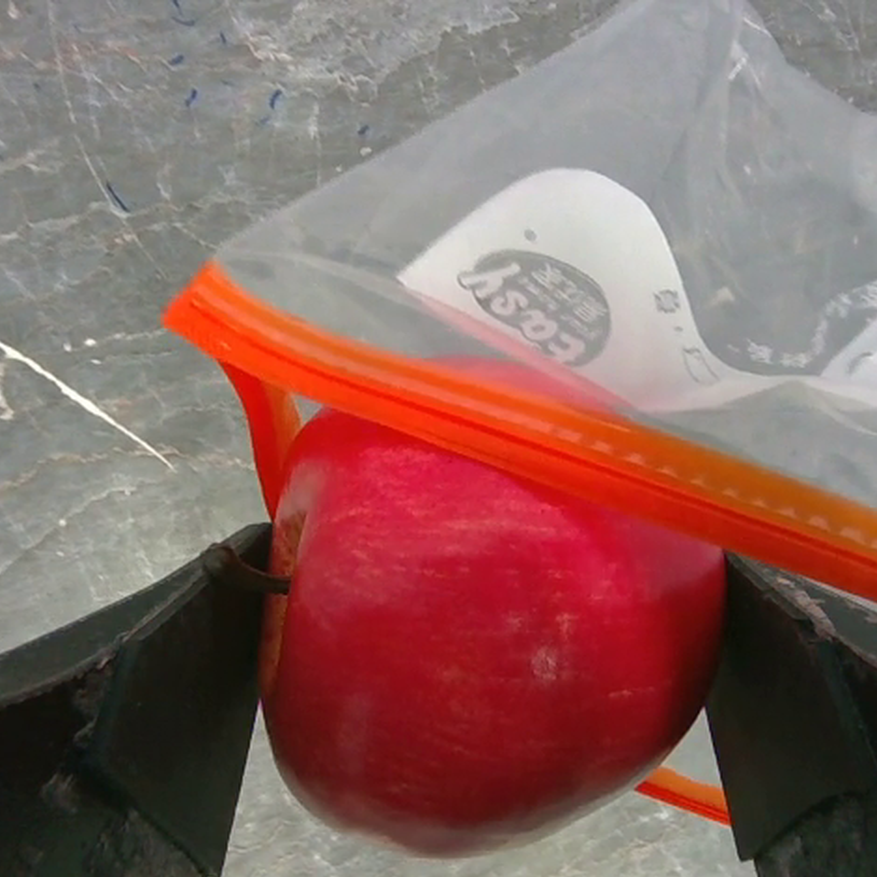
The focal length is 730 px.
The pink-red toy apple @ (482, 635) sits 10 centimeters from the camera.
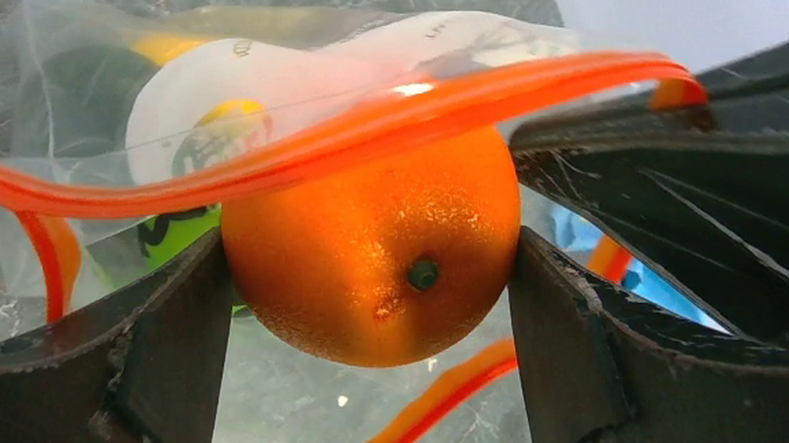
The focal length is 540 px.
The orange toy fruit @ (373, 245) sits 11 centimeters from the camera.
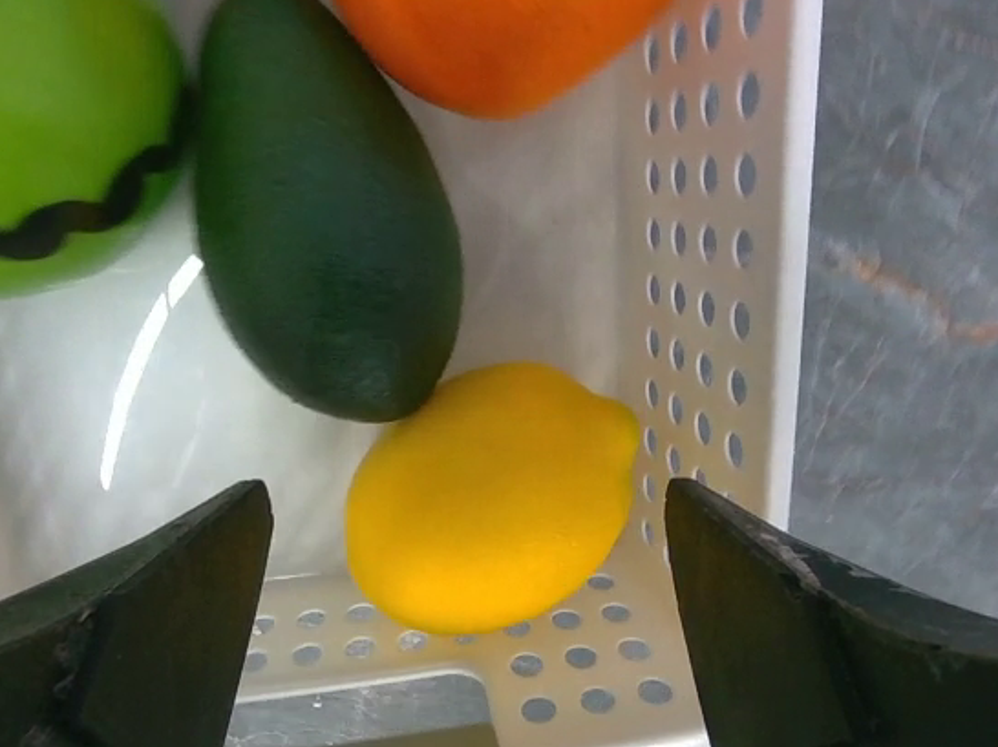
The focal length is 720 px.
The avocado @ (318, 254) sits 15 centimeters from the camera.
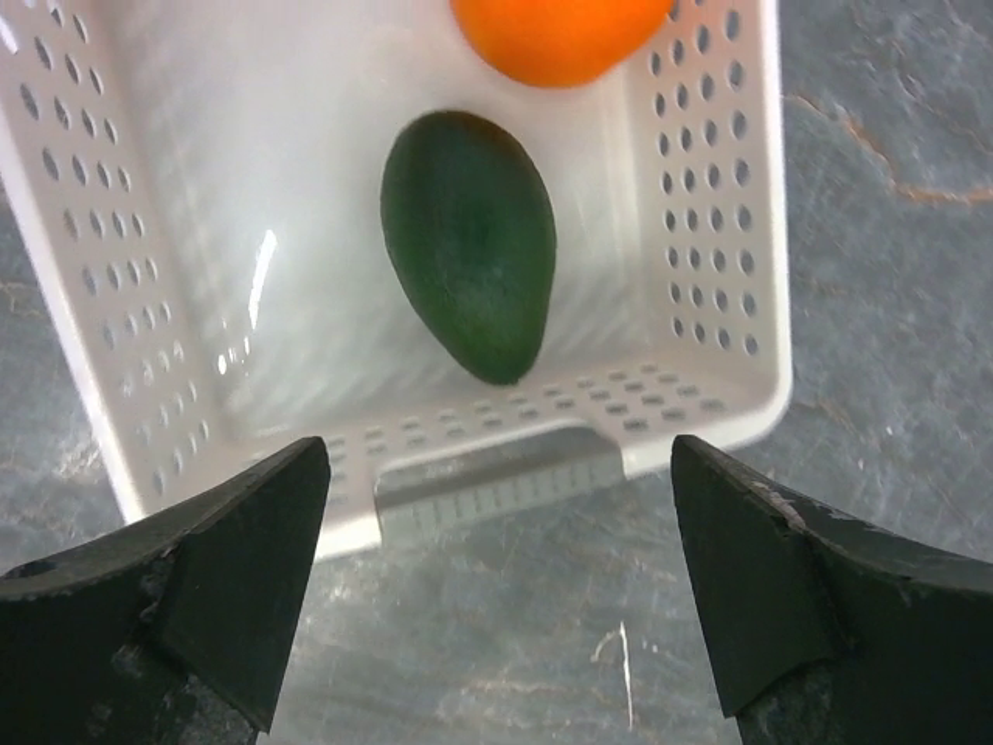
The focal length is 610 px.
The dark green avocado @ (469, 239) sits 19 centimeters from the camera.
